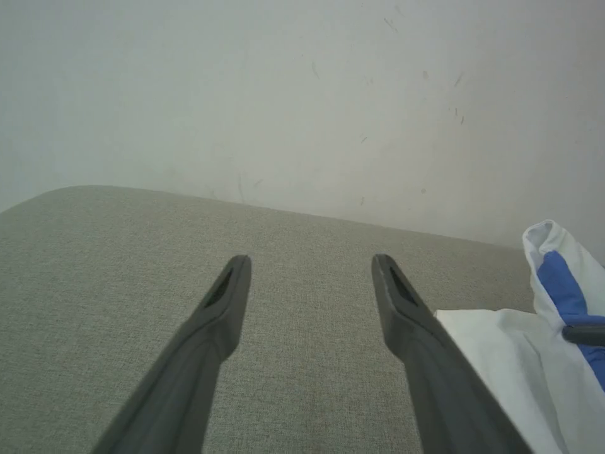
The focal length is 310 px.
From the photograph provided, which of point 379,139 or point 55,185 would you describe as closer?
point 379,139

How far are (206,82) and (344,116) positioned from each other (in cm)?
25.6

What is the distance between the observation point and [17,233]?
37.7cm

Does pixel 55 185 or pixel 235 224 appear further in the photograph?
pixel 55 185

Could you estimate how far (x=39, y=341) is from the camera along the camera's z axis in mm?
252

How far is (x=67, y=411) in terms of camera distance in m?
0.216

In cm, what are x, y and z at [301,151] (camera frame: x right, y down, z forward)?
(-0.3, -14.9, 61.6)

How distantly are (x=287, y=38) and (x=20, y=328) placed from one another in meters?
0.521

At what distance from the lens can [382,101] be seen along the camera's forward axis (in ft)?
1.845

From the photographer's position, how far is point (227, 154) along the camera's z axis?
0.626 metres

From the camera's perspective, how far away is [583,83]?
0.527 meters

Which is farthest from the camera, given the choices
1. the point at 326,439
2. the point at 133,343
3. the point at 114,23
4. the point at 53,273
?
the point at 114,23

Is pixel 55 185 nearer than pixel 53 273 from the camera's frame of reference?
No

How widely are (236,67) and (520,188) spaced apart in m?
0.621

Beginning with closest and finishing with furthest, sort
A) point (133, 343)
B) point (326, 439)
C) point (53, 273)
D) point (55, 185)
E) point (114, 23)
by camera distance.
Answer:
point (326, 439) → point (133, 343) → point (53, 273) → point (114, 23) → point (55, 185)

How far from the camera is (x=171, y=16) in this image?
0.514 metres

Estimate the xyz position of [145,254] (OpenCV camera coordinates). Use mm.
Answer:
(-173, 30, 356)

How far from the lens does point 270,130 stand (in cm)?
59.9

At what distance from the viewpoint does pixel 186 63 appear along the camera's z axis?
548 millimetres

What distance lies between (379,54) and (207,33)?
0.295 metres

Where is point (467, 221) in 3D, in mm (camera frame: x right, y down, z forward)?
(368, -12, 675)

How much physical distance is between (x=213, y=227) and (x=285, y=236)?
9.8 centimetres

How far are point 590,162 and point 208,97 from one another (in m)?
0.780
